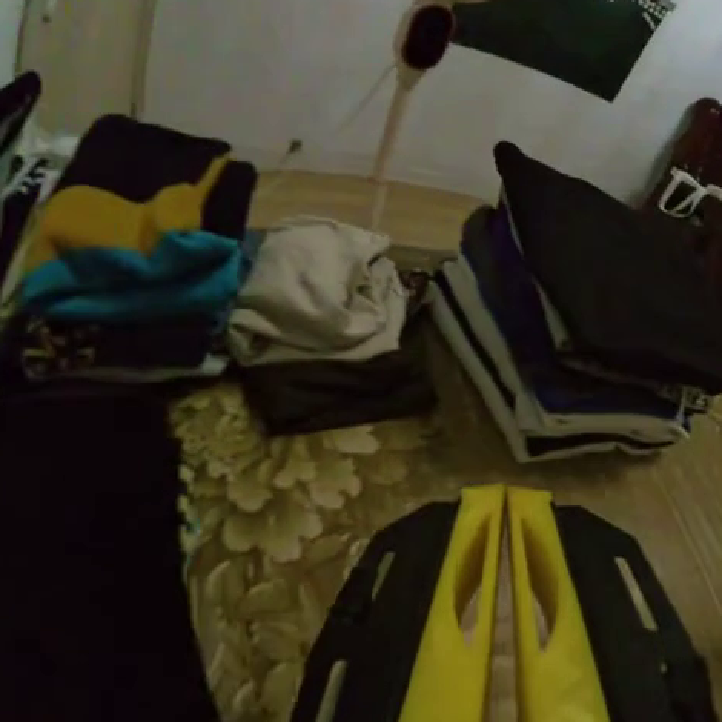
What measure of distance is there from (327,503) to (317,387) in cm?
15.7

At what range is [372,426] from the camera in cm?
58.6

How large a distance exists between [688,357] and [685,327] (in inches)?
1.98

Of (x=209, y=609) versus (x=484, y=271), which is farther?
(x=484, y=271)

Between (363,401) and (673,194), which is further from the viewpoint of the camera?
(673,194)

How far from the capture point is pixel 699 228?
2148mm

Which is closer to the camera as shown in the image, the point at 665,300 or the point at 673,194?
the point at 665,300

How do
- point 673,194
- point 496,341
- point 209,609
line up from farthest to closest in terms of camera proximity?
1. point 673,194
2. point 496,341
3. point 209,609

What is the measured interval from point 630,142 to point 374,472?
3.08 metres

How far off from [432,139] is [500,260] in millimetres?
2377

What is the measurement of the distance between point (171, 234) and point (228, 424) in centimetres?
24.2

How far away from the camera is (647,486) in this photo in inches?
22.55

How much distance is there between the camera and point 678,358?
1.500 feet

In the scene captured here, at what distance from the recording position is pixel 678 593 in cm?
42.5

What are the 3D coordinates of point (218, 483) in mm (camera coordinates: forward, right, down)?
(509, -174, 131)

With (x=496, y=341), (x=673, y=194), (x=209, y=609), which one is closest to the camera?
(x=209, y=609)

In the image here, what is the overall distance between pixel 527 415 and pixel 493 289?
0.18 m

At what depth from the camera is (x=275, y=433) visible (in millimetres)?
563

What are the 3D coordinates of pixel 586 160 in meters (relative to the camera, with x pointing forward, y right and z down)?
(2.646, 1.350, -1.464)

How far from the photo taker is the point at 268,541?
457mm

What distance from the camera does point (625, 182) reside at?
2710 mm

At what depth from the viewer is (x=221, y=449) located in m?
0.55

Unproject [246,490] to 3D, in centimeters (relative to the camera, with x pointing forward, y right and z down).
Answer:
(50.2, -13.9, 14.1)
